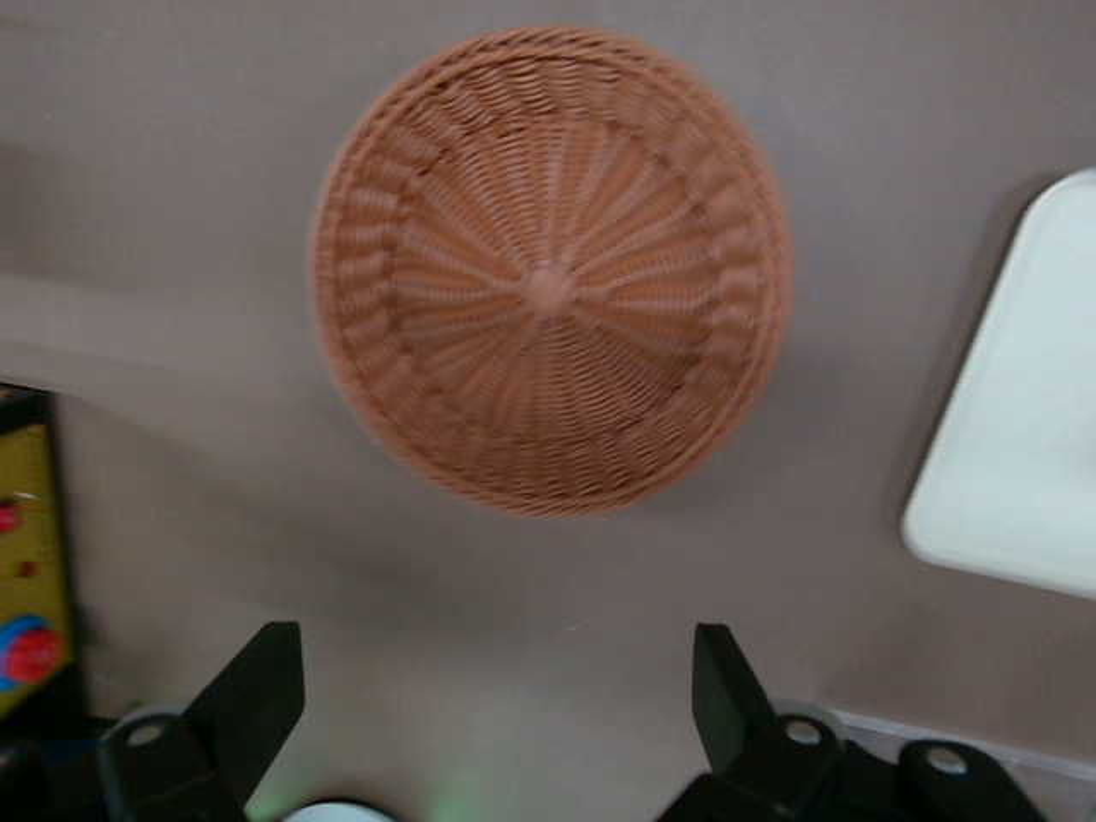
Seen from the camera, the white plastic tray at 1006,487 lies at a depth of 46 centimeters.
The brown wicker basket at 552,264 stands 5 centimeters high.
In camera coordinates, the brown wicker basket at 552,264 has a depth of 44 centimeters.
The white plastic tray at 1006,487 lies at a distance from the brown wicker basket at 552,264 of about 35 centimeters.
